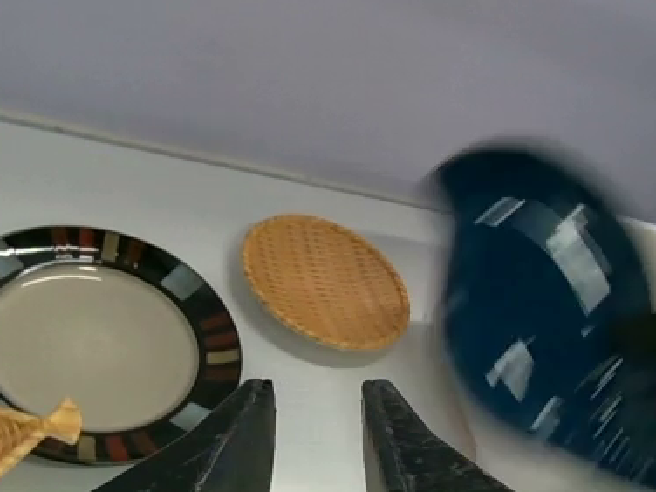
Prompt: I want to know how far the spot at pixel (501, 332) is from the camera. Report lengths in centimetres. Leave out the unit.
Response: 34.4

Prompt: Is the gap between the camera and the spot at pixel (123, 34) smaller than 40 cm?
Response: Nope.

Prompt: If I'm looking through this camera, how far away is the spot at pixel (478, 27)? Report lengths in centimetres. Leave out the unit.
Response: 74.8

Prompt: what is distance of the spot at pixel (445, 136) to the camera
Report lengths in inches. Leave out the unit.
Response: 33.2

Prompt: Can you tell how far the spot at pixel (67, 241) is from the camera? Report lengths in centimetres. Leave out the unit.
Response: 55.2

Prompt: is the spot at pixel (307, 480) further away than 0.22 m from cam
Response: Yep.

